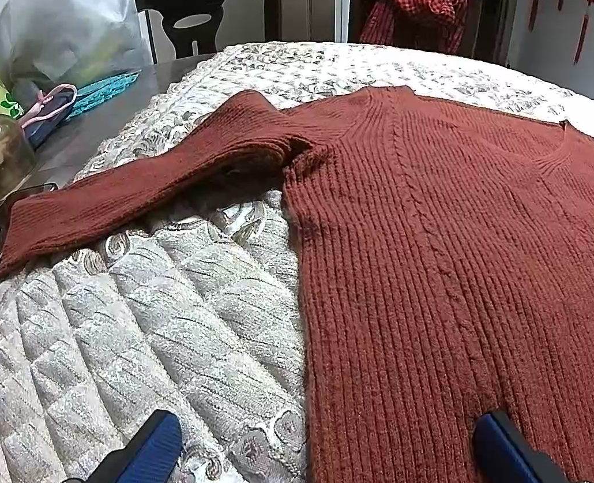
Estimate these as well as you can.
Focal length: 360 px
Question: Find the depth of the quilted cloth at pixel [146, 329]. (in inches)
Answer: 5

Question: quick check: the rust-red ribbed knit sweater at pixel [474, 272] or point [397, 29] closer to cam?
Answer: rust-red ribbed knit sweater at pixel [474, 272]

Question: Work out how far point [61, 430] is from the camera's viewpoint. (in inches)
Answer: 4

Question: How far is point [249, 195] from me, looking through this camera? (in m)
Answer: 0.20

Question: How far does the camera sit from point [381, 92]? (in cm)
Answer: 31

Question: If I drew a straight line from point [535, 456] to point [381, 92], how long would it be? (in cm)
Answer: 32

